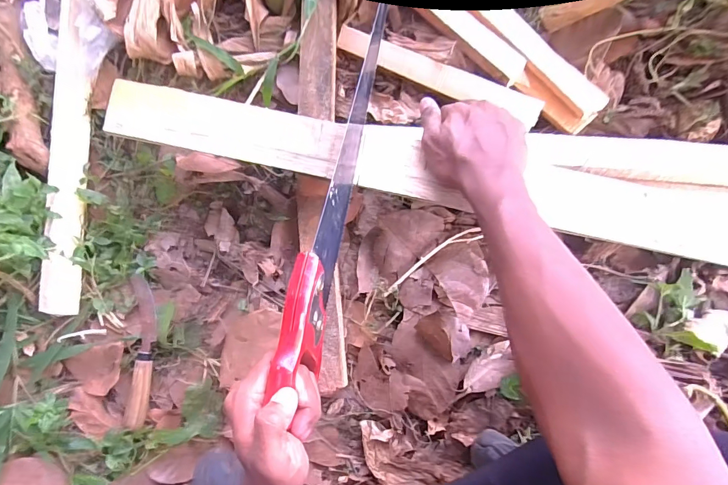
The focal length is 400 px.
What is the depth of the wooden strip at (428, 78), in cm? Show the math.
Edges: (339, 33), (537, 116)
Actual size across the view ≈ 24.3 cm
Size in the image = √((537 - 339)² + (116 - 33)²) = 215 px
Depth = focal length × actual size / size in the image = 400 × 24.3 / 215 = 45.2 cm
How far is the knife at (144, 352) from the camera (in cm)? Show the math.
Edges: (144, 278), (137, 428)
Actual size across the view ≈ 18.7 cm
Size in the image = √((144 - 137)² + (428 - 278)²) = 150 px
Depth = focal length × actual size / size in the image = 400 × 18.7 / 150 = 49.9 cm
